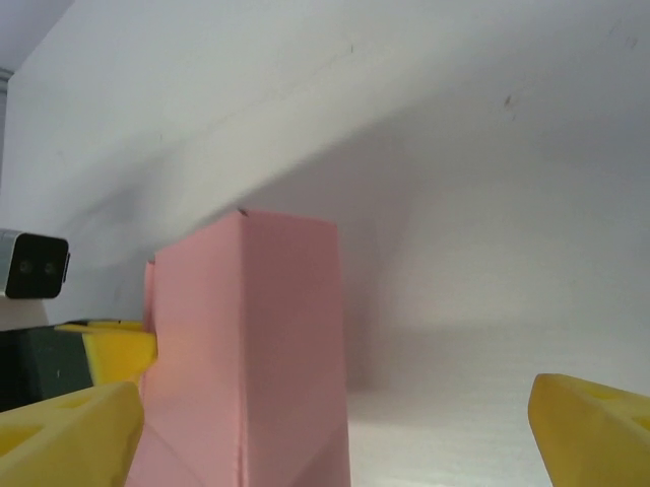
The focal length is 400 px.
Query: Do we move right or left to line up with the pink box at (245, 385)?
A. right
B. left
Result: B.
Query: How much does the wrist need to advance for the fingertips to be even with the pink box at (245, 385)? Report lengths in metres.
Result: 0.016 metres.
